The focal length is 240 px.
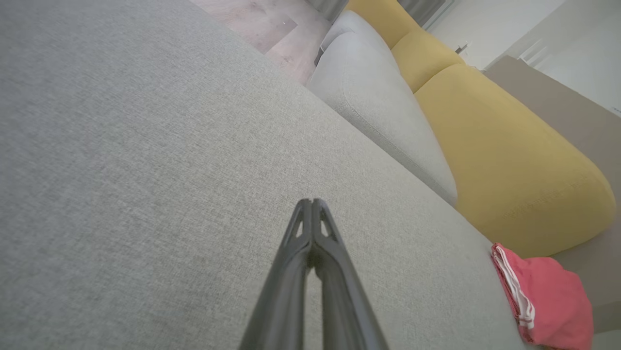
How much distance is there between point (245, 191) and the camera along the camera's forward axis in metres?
0.182

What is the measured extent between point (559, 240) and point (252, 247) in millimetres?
992

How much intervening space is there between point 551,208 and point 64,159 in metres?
0.977

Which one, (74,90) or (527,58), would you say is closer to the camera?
(74,90)

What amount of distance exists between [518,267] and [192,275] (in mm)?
559

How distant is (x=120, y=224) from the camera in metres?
0.124

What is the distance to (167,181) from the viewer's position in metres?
0.151

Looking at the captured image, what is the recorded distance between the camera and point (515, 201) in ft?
2.274

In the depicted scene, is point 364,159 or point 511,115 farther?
point 511,115

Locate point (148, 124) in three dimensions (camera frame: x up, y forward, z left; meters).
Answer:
(0.043, 0.165, 0.115)

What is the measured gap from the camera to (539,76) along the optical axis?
1217 mm

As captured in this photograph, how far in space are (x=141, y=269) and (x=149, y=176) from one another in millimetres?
57

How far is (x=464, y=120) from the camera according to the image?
1050 mm

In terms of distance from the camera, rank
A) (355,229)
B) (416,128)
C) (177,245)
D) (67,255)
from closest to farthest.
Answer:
(67,255)
(177,245)
(355,229)
(416,128)

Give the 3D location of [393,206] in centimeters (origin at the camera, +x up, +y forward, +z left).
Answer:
(-2.9, 31.1, -10.9)

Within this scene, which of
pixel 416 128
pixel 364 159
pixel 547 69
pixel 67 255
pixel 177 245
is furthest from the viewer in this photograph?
pixel 547 69

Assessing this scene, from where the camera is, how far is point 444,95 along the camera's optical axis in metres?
1.291

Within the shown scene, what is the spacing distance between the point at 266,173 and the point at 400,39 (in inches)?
112.47

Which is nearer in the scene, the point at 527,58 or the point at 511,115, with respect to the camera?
the point at 511,115

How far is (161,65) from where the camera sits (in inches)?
8.15

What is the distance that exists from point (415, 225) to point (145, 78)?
336 mm

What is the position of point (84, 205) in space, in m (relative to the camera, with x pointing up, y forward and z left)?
(-0.011, 0.119, 0.118)

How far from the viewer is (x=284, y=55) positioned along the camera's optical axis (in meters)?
1.454
